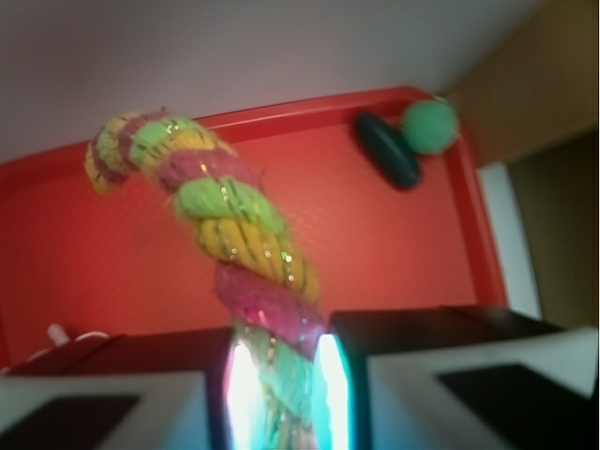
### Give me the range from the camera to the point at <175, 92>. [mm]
roughly 202 mm

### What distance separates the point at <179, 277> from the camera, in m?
roughly 0.24 m

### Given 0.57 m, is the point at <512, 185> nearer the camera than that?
yes

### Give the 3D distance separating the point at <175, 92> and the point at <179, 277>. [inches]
roughly 5 in

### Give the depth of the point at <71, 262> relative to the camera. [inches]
roughly 9 in

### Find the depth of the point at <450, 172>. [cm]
roughly 25 cm

